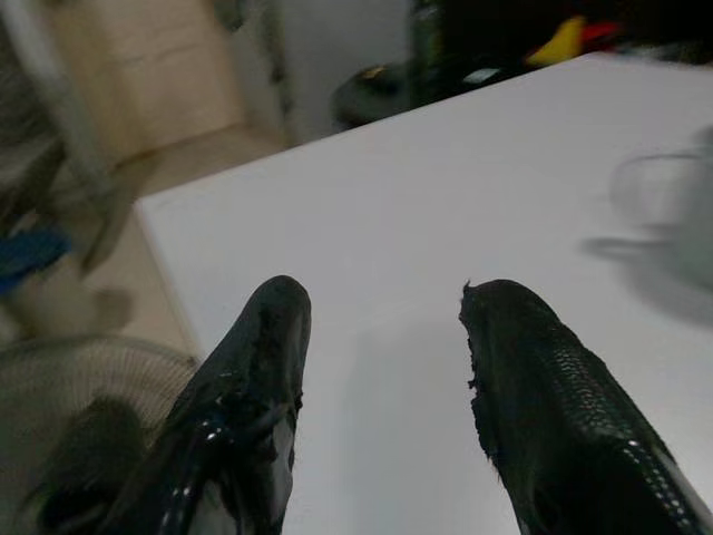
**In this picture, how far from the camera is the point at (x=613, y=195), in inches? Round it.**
13 inches.

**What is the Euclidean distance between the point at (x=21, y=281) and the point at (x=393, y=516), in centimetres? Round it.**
118 centimetres.

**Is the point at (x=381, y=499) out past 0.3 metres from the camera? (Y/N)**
N.

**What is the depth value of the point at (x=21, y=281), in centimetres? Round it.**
105 centimetres.

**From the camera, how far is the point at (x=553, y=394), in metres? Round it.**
0.06 metres.

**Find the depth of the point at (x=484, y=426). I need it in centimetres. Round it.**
9 centimetres.

